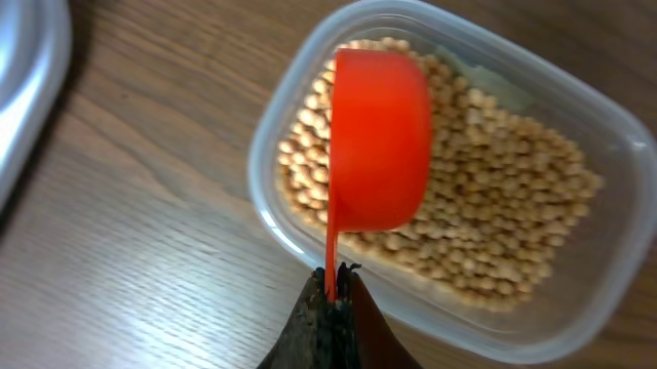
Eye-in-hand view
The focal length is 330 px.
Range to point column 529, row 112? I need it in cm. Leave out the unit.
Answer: 15.0
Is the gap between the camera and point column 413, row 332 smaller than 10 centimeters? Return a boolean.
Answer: false
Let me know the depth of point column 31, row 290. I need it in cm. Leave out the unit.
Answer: 20.9
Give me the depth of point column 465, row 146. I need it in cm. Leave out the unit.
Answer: 16.0
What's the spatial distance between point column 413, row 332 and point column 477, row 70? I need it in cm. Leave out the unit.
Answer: 15.6
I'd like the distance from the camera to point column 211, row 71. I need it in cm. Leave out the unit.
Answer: 20.6
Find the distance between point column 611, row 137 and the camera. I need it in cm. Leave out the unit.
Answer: 13.7
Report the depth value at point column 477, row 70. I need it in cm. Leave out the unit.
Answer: 14.5
